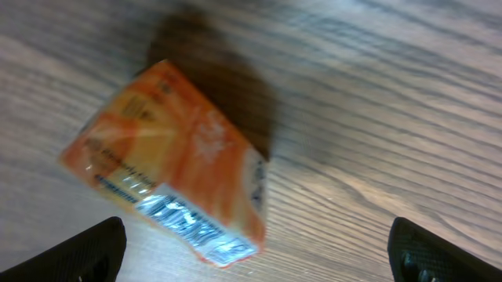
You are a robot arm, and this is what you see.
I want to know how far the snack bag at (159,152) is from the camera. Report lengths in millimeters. Approximately 79mm
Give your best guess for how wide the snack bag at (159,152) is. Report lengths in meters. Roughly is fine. Approximately 0.05m
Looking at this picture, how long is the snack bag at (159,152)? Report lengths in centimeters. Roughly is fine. Approximately 7cm
